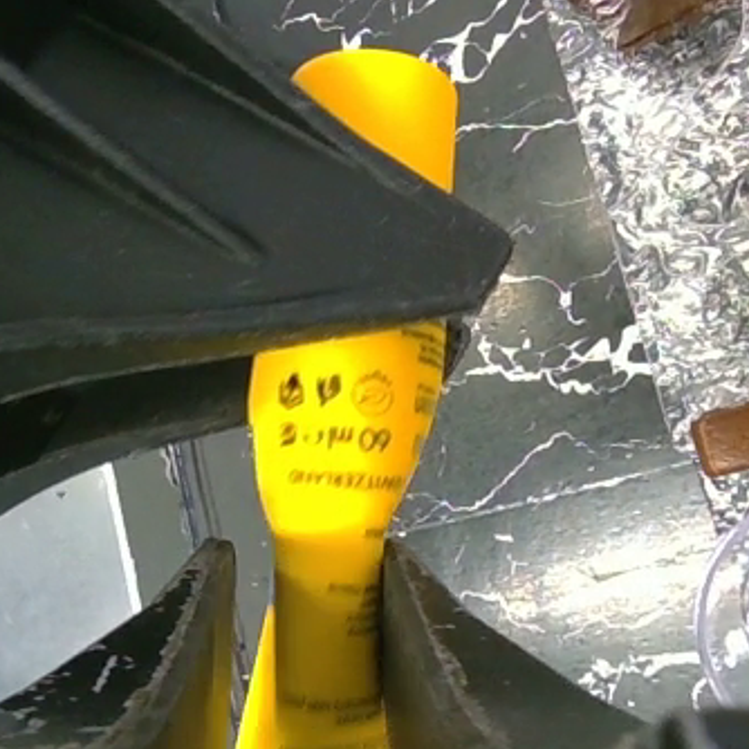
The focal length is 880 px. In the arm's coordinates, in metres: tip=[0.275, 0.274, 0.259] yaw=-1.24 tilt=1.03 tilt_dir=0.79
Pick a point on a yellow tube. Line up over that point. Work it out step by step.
Yellow tube: pixel (339, 407)
Spot straight below the gripper: (310, 563)
Error right in the image ≈ 0.013 m
Error up in the image ≈ 0.025 m
Image right, in the arm's axes = (cos(yaw), sin(yaw)) = (cos(-1.24), sin(-1.24)) = (0.325, -0.946)
Image up, in the arm's axes = (-sin(yaw), cos(yaw)) = (0.946, 0.325)
Move = error right × image right + error up × image up = 0.013 × (0.325, -0.946) + 0.025 × (0.946, 0.325) = (0.028, -0.004) m
Target = tip + move = (0.275, 0.274) + (0.028, -0.004) = (0.303, 0.270) m
Length of the move = √(0.028² + (-0.004)²) = 0.028 m
Lined up before the move (within 0.02 m)? 0.028 ≥ 0.02, so no
